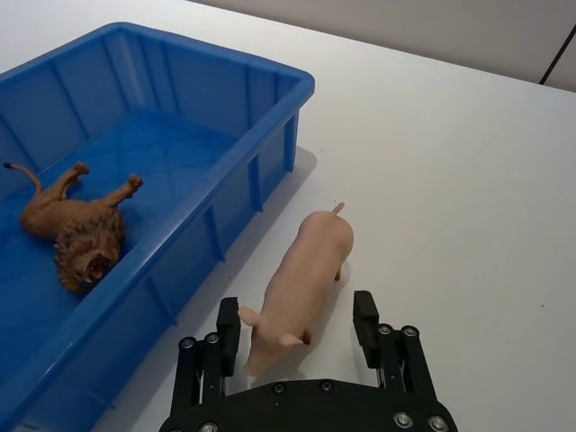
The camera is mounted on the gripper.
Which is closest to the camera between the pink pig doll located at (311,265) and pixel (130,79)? the pink pig doll located at (311,265)
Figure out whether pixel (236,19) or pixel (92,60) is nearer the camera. It's pixel (92,60).
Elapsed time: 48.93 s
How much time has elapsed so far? 48.93 seconds have elapsed.
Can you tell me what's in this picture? A pink toy pig stands on a white surface between the black fingers of a gripper, next to a blue plastic bin with a brown toy lion lying inside it.
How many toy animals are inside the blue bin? There is one toy animal inside the blue bin.
